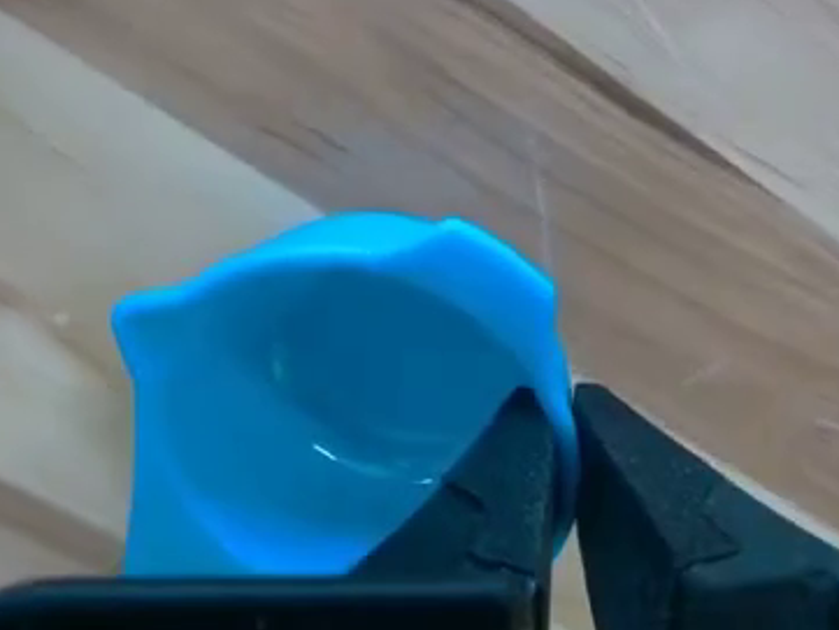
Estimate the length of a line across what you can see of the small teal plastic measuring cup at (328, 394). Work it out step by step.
True size ≈ 6.1 cm
Opposite edges: (136, 402), (568, 385)
Size in pixels = √((568 − 136)² + (402 − 385)²) = 432 px
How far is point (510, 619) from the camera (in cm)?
3.4
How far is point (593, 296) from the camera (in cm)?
13.0
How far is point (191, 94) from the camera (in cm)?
11.7
